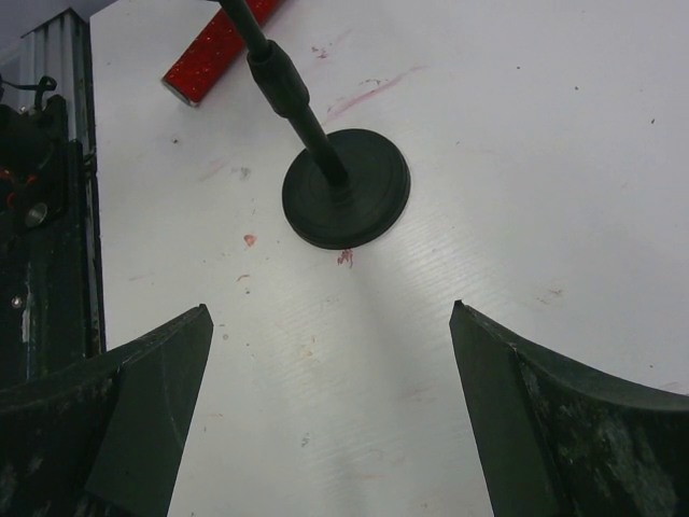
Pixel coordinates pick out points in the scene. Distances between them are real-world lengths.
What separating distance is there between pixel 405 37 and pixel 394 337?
0.29 meters

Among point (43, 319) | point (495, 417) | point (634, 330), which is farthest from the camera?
point (43, 319)

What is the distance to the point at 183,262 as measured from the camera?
0.38 metres

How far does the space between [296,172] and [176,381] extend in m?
0.27

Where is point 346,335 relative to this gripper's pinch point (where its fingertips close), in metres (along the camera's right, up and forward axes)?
(0.005, -0.035, 0.162)

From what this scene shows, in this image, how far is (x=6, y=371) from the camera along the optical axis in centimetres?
39.6

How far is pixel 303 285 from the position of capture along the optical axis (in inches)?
13.30

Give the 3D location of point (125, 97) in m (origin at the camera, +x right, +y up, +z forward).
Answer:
(-0.269, 0.198, 0.507)

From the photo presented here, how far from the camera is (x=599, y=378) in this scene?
8.3 cm

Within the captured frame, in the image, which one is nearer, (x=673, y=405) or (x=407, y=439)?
(x=673, y=405)

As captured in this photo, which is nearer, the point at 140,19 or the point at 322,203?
the point at 322,203

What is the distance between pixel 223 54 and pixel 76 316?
12.00 inches

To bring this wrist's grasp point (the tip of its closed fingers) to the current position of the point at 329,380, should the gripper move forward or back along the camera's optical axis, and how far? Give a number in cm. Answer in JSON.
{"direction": "forward", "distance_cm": 15.3}

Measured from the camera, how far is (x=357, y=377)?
0.975 feet

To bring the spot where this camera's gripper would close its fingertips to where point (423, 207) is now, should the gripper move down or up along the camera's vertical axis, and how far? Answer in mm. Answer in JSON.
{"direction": "up", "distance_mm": 62}

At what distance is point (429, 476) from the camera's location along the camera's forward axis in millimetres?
261

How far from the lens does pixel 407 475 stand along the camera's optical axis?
26.4 cm

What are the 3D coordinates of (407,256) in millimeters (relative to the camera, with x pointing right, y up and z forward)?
(45, 3, 320)

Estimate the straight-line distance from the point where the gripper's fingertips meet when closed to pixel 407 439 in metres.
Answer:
0.16

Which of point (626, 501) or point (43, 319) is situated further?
point (43, 319)

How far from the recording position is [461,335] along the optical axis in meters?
0.14

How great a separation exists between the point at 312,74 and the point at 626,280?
0.33 m

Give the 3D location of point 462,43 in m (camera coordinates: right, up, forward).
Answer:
(0.105, 0.198, 0.382)

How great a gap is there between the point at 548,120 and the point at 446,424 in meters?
0.24

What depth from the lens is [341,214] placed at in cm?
33.6

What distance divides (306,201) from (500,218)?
6.01 inches

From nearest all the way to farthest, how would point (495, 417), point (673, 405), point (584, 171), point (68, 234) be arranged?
1. point (673, 405)
2. point (495, 417)
3. point (584, 171)
4. point (68, 234)
